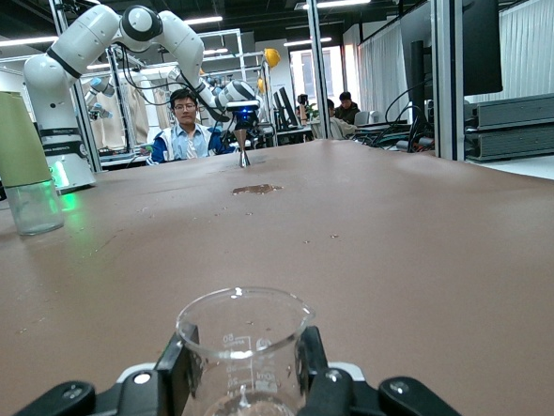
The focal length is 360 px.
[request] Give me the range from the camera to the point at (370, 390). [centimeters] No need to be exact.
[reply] ~11 centimetres
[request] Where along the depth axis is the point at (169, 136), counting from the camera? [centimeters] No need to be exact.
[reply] ~253 centimetres
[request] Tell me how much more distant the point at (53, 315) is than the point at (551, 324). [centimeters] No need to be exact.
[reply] ~9 centimetres
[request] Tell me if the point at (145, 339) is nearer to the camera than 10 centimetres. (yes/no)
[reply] no
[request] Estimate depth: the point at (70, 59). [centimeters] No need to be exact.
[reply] ~108 centimetres
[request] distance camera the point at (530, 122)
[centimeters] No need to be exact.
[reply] ~74 centimetres
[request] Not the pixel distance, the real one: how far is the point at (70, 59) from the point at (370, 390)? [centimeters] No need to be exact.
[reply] ~127 centimetres
